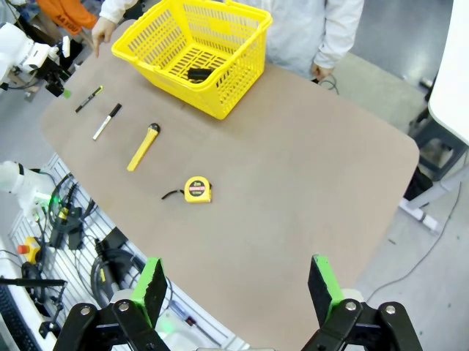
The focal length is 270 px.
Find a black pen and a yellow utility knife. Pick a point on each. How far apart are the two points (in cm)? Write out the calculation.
Black pen: pixel (98, 91), depth ~ 80.7 cm
Yellow utility knife: pixel (154, 128), depth ~ 67.7 cm
Gap in the image plane ~ 31.1 cm
Depth gap = 80.7 - 67.7 = 13.0 cm
Straight-line distance = sqrt(gap in the image plane**2 + depth gap**2) = sqrt(31.1**2 + 13.0**2) = 33.7 cm
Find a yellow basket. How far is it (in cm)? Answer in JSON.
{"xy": [179, 36], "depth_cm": 71.8}
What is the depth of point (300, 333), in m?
0.468
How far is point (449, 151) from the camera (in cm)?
133.1
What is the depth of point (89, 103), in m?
0.804
